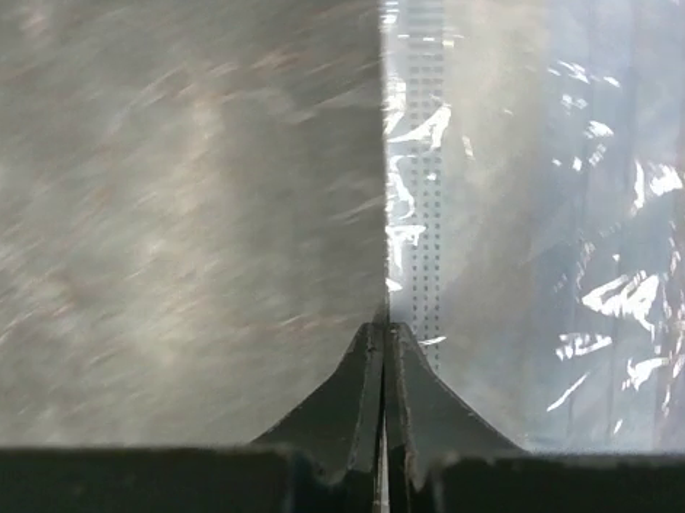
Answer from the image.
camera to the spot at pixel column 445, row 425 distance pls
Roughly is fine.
Maybe 85 millimetres.
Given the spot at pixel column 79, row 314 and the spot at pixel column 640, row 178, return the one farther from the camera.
The spot at pixel column 79, row 314, by depth.
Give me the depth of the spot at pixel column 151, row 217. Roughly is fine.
Estimated at 155 millimetres.
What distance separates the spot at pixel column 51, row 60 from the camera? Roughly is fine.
Estimated at 150 millimetres.
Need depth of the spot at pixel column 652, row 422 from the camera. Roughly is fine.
The spot at pixel column 652, row 422 sits about 149 millimetres away.
